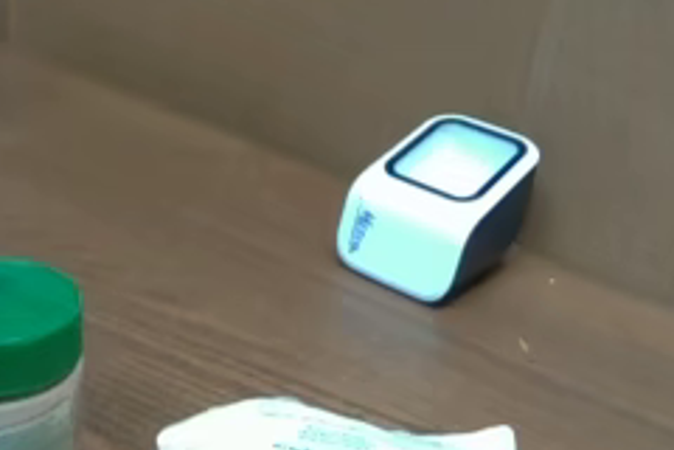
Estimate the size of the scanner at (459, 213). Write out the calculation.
Actual span ≈ 10.8 cm
Opposite edges: (369, 168), (512, 240)
Span in the image = sqrt((512 - 369)^2 + (240 - 168)^2) = 160 px
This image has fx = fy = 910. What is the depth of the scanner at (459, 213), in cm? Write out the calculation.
Distance from the camera = focal length * actual span / span in the image = 910 * 10.8 / 160 = 61.4 cm
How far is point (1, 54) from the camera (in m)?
0.932
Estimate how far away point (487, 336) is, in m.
0.553
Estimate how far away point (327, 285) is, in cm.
57.8
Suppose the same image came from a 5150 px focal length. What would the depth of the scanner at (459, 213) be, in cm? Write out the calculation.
Distance from the camera = focal length * actual span / span in the image = 5150 * 10.8 / 160 = 347.6 cm
